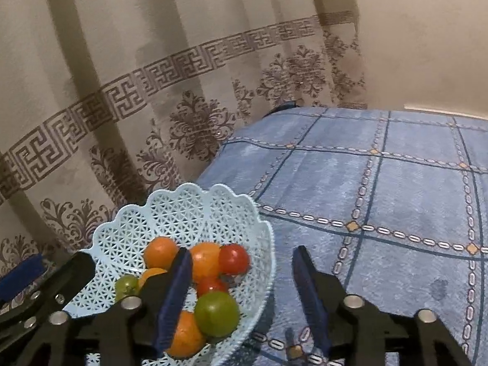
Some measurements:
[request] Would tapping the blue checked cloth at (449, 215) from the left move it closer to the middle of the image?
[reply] no
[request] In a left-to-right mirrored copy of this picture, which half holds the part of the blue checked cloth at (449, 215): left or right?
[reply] left
